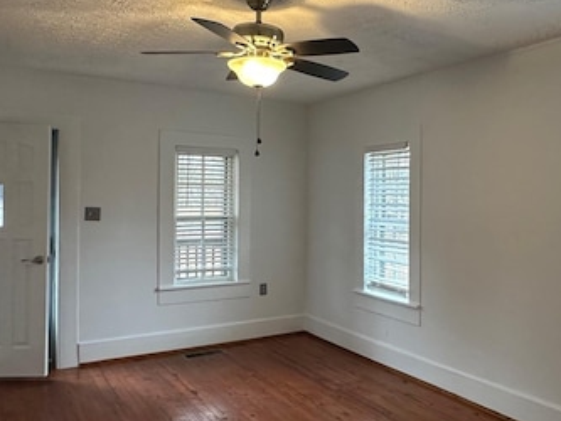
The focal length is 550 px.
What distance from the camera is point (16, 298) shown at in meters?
4.68

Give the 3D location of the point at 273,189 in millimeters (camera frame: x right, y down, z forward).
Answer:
(-47, -225, 5893)

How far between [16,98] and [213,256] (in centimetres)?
220

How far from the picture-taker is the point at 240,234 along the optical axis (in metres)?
5.73

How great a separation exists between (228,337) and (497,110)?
3468mm

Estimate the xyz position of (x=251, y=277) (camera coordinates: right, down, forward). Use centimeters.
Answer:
(-27, 69, 581)

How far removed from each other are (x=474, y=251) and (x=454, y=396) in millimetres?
1114

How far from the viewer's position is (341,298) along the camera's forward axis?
5463 millimetres

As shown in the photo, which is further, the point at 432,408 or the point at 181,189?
the point at 181,189

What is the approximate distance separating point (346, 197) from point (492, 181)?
6.17ft

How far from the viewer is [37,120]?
4.86 metres

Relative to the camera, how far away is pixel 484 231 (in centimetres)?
379

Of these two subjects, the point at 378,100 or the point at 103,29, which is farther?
the point at 378,100

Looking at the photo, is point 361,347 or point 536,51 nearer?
point 536,51

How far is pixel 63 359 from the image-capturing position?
16.2 ft

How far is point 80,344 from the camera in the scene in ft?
16.4

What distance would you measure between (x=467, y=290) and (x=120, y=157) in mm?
3223

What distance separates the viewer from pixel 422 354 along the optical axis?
439cm

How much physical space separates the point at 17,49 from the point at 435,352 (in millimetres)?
3831

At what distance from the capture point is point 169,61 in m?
4.36

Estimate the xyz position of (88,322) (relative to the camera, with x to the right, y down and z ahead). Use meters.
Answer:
(-1.63, 0.97, 5.06)
